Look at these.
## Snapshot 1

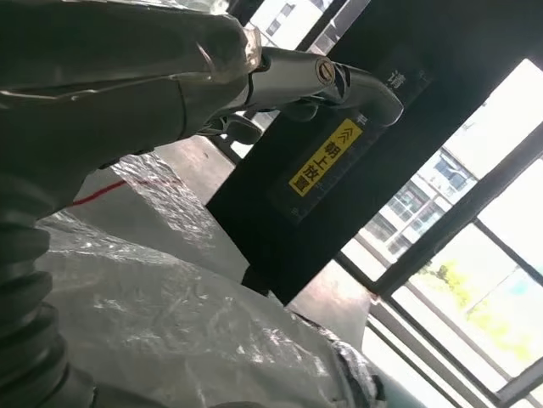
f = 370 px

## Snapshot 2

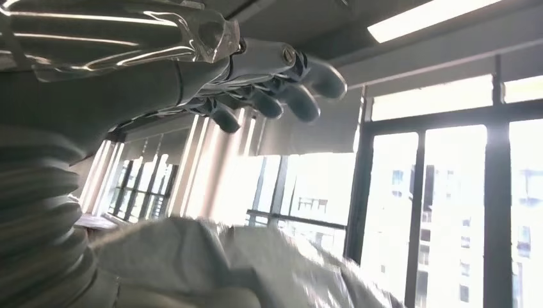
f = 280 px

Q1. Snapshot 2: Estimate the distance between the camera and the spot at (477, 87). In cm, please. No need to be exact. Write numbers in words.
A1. Two hundred twenty-eight centimetres.

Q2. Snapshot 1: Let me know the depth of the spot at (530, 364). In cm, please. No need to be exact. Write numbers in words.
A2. Two hundred forty-three centimetres.

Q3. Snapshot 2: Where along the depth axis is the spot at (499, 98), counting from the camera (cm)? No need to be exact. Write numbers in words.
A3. Two hundred fourteen centimetres.

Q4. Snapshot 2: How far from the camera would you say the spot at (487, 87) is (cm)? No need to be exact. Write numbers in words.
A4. Two hundred twenty-two centimetres.

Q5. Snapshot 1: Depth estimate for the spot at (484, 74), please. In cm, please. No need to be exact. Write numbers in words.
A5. Thirty-three centimetres.

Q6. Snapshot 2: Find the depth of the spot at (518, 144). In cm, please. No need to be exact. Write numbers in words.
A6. Two hundred one centimetres.

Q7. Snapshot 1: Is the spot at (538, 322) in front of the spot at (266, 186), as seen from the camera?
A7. Nope.

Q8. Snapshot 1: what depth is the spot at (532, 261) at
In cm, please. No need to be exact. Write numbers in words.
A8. Two hundred thirty-one centimetres.

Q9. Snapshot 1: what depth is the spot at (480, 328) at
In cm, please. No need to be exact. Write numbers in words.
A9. Two hundred fifty-two centimetres.

